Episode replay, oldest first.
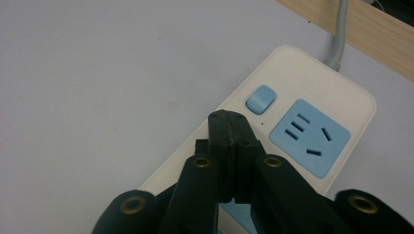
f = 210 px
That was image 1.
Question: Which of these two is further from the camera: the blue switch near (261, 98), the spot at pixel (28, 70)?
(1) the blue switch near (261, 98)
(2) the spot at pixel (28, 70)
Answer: (2) the spot at pixel (28, 70)

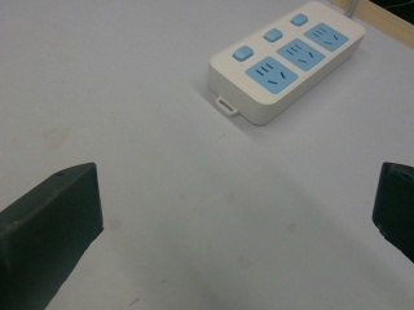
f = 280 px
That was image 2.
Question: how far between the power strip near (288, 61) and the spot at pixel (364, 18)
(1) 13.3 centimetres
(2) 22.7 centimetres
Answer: (2) 22.7 centimetres

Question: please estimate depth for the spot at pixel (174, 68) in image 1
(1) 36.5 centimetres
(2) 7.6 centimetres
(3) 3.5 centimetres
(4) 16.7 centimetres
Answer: (4) 16.7 centimetres

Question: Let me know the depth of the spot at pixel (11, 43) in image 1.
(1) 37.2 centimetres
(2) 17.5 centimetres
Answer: (2) 17.5 centimetres

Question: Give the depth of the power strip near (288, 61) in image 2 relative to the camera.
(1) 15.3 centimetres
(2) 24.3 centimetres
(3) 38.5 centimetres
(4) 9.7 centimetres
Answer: (2) 24.3 centimetres

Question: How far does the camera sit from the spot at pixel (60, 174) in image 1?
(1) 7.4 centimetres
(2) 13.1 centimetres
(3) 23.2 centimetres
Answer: (2) 13.1 centimetres

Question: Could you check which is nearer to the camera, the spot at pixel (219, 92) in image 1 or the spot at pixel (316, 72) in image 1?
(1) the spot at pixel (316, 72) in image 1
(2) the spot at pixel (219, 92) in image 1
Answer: (1) the spot at pixel (316, 72) in image 1

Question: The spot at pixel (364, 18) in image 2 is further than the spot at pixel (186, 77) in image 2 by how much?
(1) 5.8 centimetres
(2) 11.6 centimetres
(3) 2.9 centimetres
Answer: (2) 11.6 centimetres

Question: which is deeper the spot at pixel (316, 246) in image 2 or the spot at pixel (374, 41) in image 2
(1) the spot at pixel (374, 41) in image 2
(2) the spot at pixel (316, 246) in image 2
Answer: (1) the spot at pixel (374, 41) in image 2

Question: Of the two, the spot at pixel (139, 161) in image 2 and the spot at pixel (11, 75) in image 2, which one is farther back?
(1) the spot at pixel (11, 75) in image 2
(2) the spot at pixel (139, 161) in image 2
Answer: (1) the spot at pixel (11, 75) in image 2

